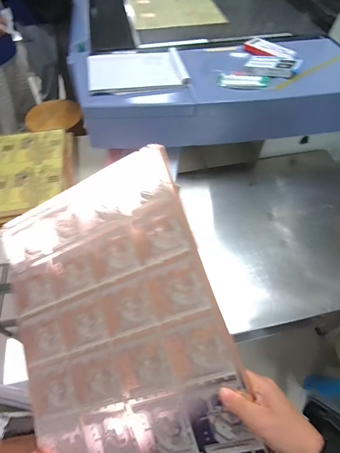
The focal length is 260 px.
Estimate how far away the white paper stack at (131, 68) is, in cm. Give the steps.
Edges: (87, 75), (185, 67)
Physical size ≈ 32.0 cm
Size in the image = √((185 − 87)² + (75 − 67)²) = 98 px
Depth = focal length × physical size / size in the image = 260 × 32.0 / 98 = 84.9 cm
